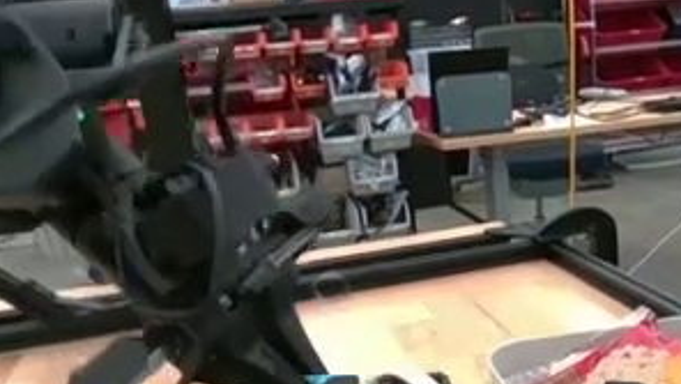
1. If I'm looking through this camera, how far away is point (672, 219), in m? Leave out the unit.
3.44
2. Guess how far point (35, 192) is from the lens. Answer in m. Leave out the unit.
0.32
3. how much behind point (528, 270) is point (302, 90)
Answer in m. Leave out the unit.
1.56
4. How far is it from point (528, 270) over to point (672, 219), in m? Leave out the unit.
3.04
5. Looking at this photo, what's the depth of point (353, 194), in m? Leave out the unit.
2.34
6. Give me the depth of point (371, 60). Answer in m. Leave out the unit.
2.30
